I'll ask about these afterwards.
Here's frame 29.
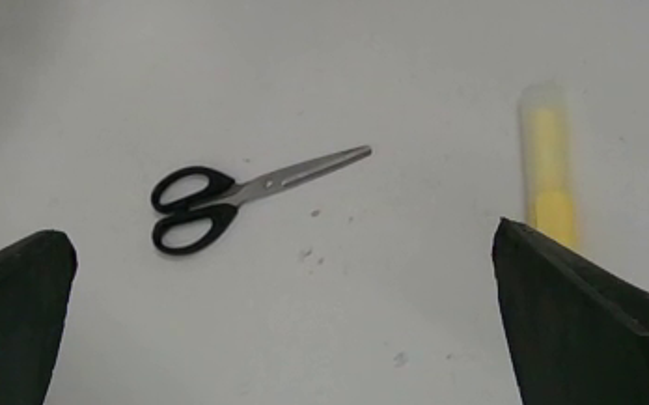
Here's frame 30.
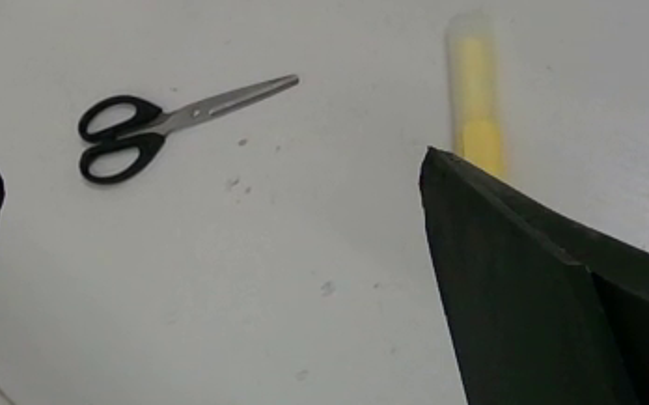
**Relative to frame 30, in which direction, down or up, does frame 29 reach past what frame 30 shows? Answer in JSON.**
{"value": "up"}

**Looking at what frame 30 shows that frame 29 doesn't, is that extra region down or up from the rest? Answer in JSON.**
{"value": "down"}

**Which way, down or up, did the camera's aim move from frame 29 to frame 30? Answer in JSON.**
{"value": "down"}

